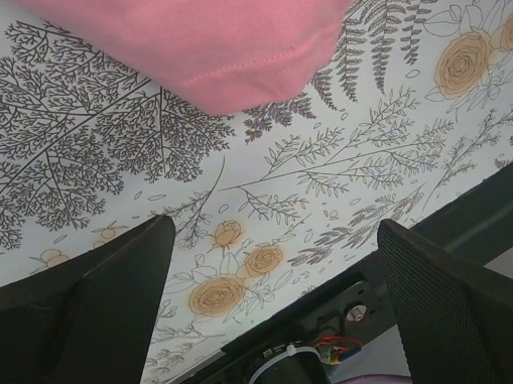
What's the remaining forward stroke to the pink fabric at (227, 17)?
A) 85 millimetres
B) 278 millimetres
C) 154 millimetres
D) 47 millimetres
D)
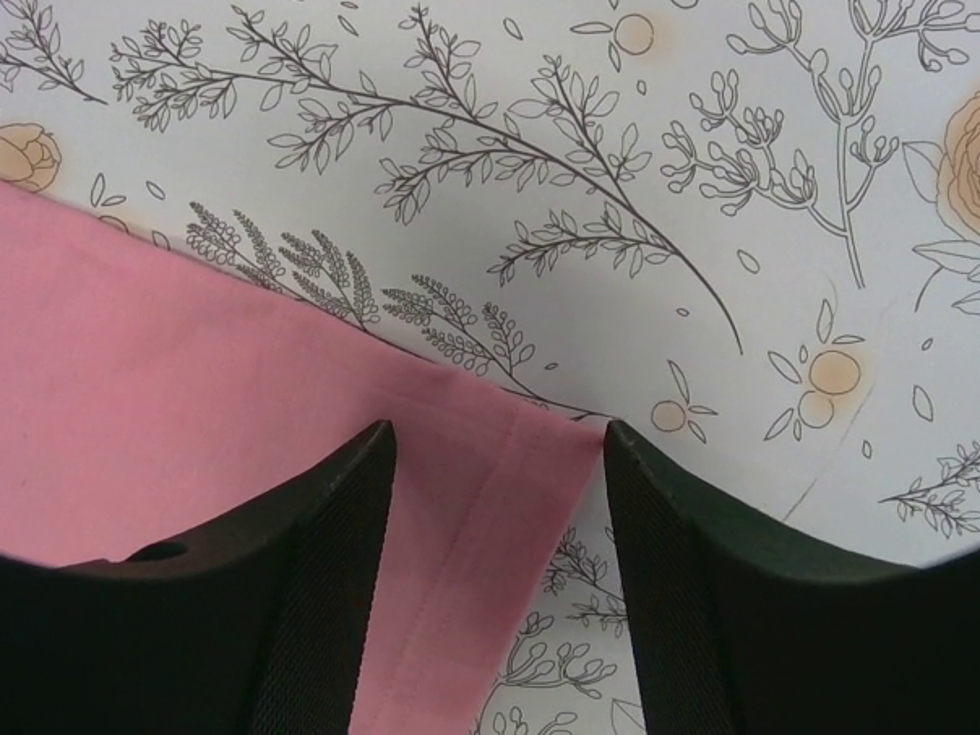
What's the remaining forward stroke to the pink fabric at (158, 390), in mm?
10 millimetres.
